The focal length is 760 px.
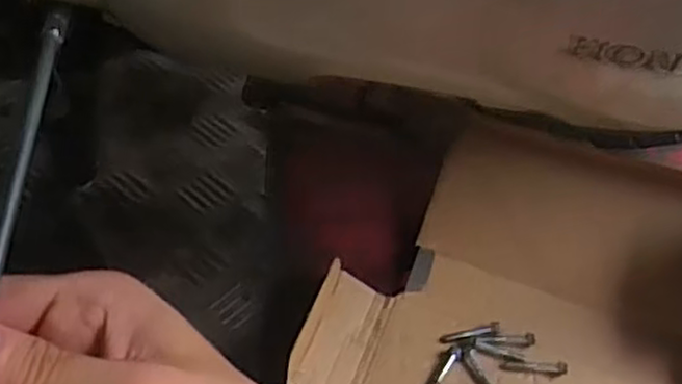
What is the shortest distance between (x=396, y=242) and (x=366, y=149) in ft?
0.26

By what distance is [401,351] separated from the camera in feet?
1.71

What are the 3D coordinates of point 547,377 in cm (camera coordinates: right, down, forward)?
(13.8, 12.3, 51.4)

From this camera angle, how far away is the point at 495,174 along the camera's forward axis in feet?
1.87

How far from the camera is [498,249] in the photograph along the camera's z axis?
0.57 metres

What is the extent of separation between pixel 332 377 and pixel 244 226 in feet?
0.47

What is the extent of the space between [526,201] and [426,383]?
0.15m

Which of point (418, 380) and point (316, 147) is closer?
point (418, 380)

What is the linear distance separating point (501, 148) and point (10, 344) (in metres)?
0.43

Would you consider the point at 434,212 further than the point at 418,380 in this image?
Yes

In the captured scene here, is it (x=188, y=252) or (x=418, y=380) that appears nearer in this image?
(x=418, y=380)

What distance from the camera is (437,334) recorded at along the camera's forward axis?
1.743 ft

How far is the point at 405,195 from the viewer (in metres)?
0.58

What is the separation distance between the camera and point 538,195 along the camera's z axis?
561mm

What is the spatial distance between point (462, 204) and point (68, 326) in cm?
38.5

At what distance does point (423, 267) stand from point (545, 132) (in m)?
0.14

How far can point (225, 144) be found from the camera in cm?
64.9

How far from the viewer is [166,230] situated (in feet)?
1.95

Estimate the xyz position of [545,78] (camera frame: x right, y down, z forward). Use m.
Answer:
(0.093, -0.052, 0.346)

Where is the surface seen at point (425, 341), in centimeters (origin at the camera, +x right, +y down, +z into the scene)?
(5.8, 10.3, 52.7)

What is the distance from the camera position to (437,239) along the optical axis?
0.57m
